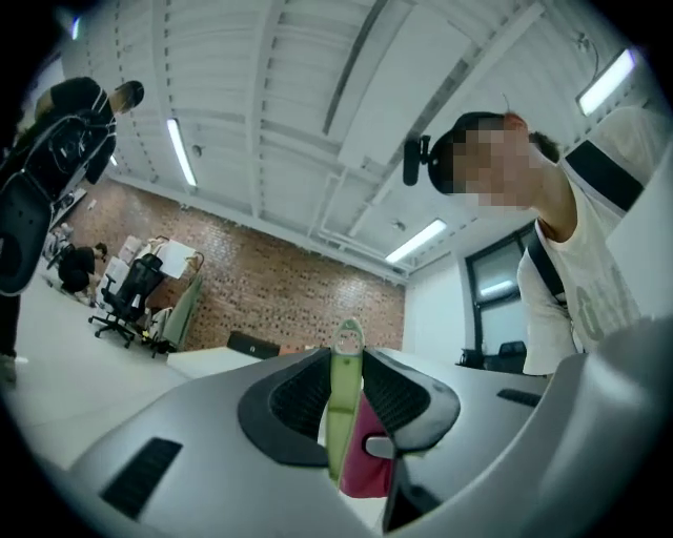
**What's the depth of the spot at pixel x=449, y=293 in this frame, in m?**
Approximately 2.363 m.

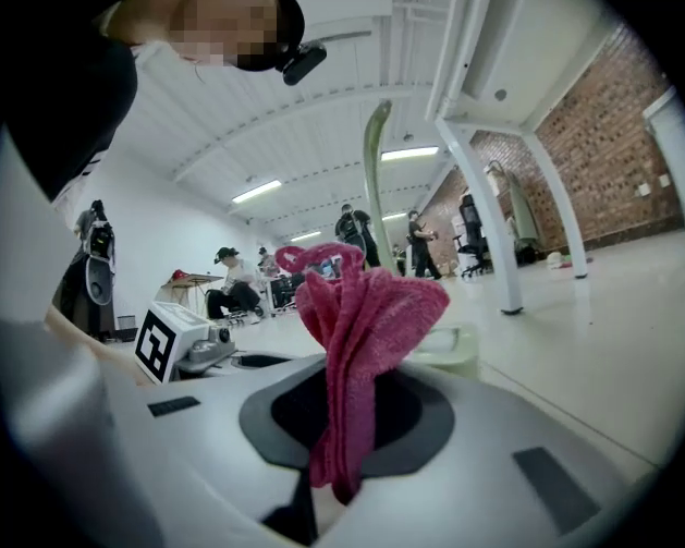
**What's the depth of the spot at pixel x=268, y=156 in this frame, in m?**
Approximately 2.686 m.

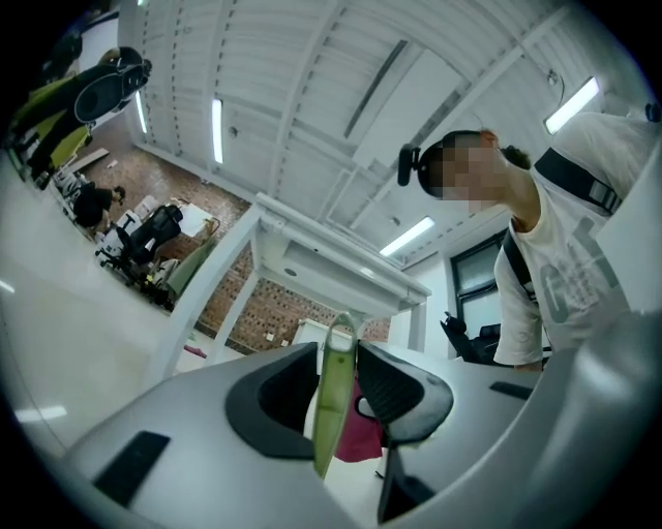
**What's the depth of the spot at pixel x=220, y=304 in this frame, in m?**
Approximately 2.022 m.

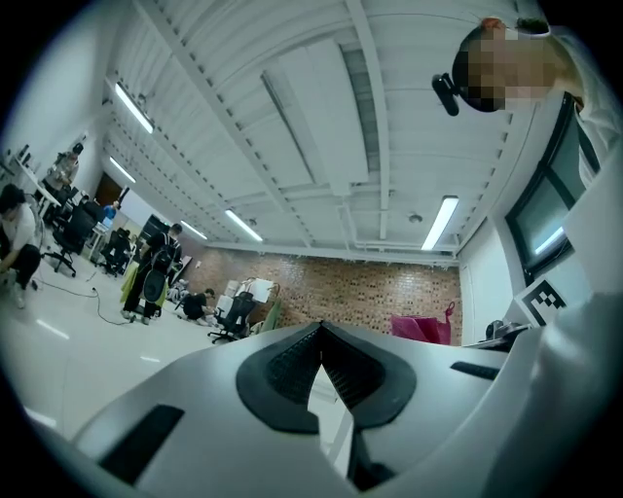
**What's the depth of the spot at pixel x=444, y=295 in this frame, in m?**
Approximately 2.287 m.

